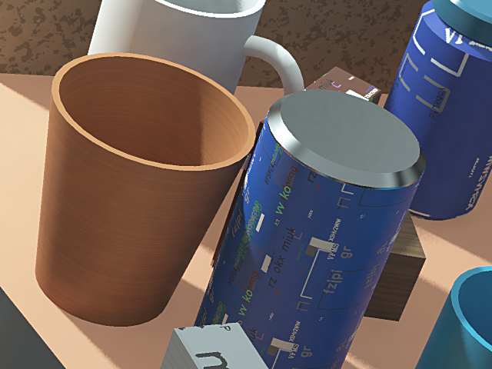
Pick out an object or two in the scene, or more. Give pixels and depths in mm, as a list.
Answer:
- cup (123, 201): 629 mm

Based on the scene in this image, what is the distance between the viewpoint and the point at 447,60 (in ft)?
2.53

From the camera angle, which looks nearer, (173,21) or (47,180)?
(47,180)

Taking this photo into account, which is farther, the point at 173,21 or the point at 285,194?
the point at 173,21

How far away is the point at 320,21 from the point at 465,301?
27.2 cm

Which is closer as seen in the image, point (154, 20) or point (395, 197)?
point (395, 197)

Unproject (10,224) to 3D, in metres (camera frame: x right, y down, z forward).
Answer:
(-0.107, 0.018, 0.715)

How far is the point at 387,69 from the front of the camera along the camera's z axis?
0.92 metres

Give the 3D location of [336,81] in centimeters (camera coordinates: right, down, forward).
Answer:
(4.2, -4.8, 74.0)

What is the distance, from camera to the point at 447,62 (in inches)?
30.38

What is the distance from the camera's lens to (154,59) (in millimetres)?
686

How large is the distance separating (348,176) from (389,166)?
2.0 centimetres

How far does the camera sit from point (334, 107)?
2.081ft

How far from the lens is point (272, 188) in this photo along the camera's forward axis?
24.14 inches

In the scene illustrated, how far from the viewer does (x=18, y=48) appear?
2.675ft

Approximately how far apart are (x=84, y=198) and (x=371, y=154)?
0.12m

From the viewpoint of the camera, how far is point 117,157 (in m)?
0.62

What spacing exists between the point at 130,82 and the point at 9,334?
124 mm
